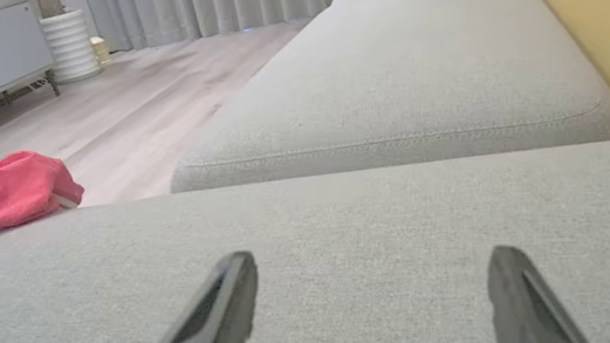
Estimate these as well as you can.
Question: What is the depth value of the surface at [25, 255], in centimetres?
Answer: 47.3 centimetres

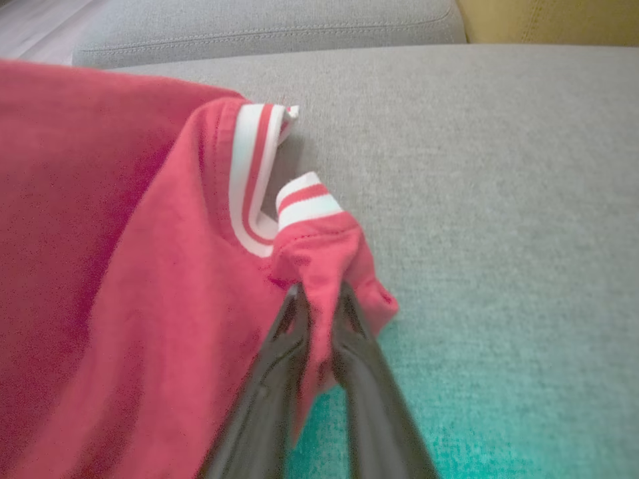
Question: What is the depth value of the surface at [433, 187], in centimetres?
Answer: 14.5 centimetres

